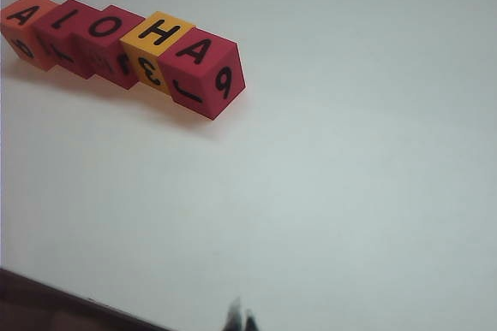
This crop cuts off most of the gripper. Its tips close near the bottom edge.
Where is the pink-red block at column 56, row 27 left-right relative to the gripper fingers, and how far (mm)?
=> Around 211 mm to the left.
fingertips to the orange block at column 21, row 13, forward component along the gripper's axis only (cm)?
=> 35.1 cm in the pointing direction.
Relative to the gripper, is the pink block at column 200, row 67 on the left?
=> yes
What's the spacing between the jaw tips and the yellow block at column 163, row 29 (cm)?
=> approx 32.7 cm
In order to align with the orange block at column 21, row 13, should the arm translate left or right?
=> Hmm, left.
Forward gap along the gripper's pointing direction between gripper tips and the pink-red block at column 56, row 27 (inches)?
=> I'd say 12.8 in.
